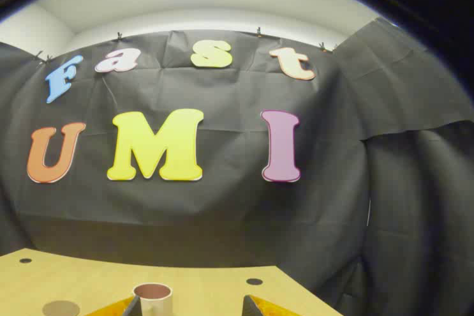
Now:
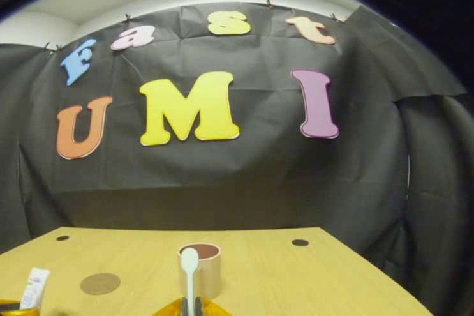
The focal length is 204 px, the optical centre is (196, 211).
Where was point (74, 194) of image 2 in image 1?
[39, 218]
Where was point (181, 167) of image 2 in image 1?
[143, 205]
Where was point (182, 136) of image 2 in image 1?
[147, 174]
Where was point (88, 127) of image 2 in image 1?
[60, 153]
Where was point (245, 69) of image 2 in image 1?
[217, 106]
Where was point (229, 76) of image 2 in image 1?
[200, 115]
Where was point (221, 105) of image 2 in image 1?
[187, 145]
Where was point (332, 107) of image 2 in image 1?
[296, 150]
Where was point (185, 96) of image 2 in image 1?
[154, 132]
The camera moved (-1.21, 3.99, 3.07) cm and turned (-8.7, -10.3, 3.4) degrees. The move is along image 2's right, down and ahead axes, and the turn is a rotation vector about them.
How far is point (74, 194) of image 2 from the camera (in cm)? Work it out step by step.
Match in image 1: (39, 218)
Lens distortion: too large to triangulate
Estimated depth ≈ 72.6 cm
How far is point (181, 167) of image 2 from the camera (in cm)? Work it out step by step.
Match in image 1: (143, 205)
Lens distortion: too large to triangulate
Estimated depth ≈ 65.4 cm
